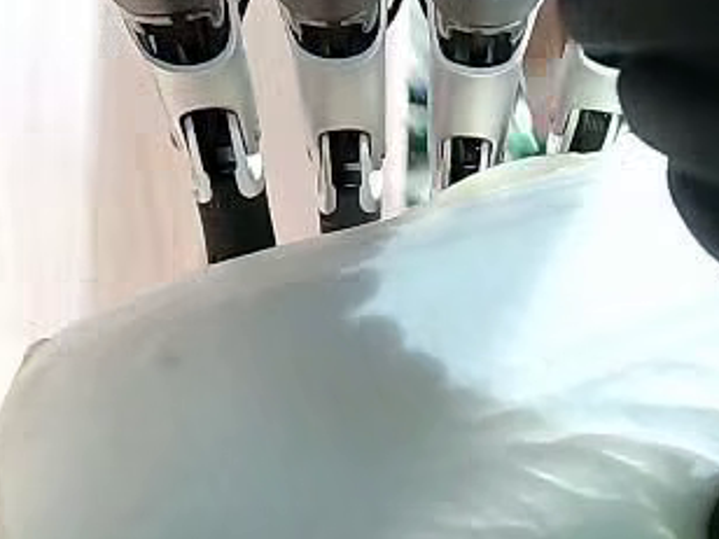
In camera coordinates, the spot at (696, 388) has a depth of 0.115 m.
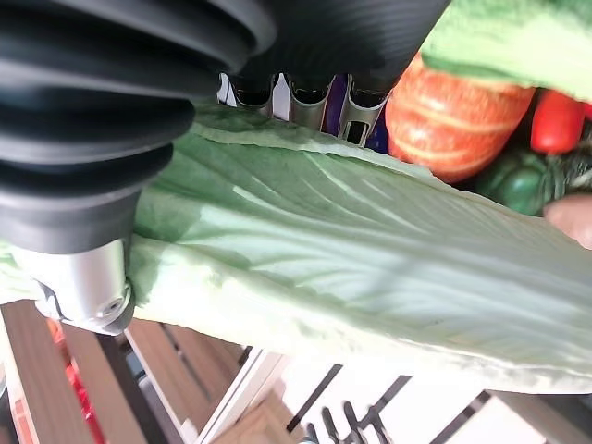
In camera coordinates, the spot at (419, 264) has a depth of 0.100 m.
